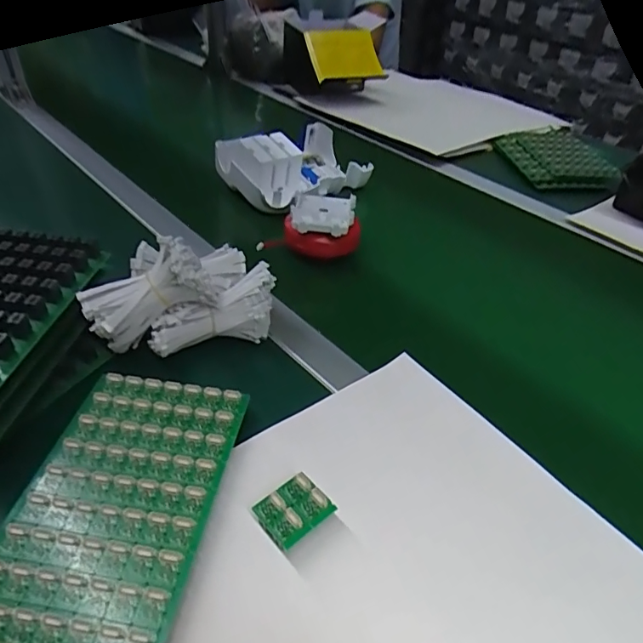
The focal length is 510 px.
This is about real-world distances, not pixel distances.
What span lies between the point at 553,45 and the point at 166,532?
2065 mm

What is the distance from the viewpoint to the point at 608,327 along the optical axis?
3.054 ft

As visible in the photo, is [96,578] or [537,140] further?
[537,140]

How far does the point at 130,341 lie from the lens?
42.8cm

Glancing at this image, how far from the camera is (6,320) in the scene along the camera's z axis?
0.364 meters

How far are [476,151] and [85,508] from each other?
2.568ft

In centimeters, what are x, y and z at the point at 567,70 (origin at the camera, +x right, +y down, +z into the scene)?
(87.1, -88.9, 181.6)

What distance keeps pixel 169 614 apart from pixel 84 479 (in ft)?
0.360

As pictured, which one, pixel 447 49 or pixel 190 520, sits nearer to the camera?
pixel 190 520

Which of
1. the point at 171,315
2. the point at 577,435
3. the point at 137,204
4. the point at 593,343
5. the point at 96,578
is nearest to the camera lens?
the point at 96,578

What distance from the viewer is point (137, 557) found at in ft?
0.988

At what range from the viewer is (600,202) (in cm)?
75.0

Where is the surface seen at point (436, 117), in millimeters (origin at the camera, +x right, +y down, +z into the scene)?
(269, -476, 1200)

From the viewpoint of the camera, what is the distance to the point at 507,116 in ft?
4.038

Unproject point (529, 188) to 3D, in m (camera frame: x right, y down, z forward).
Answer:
(0.309, -0.198, 0.762)

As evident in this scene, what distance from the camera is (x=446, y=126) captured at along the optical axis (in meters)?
1.208

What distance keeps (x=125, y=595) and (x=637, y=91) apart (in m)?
1.924

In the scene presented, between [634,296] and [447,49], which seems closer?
[634,296]

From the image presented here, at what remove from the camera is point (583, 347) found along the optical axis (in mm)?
957

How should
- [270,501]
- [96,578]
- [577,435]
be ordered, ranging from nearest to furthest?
[96,578], [270,501], [577,435]

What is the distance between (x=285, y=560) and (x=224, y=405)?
0.402 ft

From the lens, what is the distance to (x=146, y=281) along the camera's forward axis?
42.0 cm

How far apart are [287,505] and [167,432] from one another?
10.4cm
